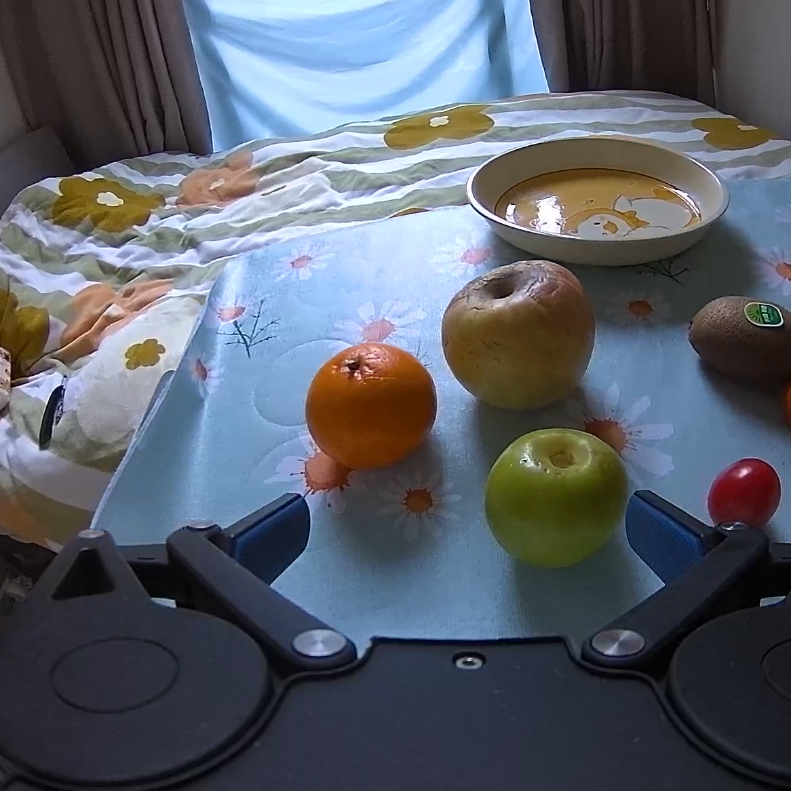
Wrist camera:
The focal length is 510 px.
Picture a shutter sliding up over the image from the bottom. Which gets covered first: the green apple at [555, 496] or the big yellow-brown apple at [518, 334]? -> the green apple
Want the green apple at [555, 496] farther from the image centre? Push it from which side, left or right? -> left
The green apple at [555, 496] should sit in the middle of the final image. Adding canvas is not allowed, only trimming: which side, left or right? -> left
